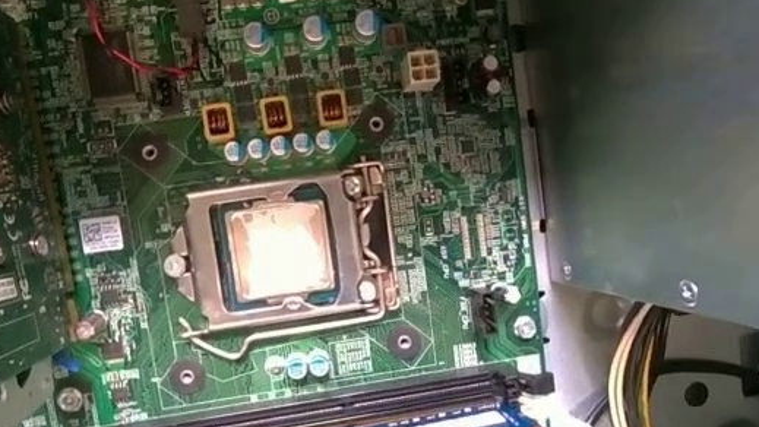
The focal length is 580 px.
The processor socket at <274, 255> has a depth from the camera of 18.9 cm.
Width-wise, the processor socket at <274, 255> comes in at 5.1 cm.
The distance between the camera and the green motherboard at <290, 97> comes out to 18.9 cm.
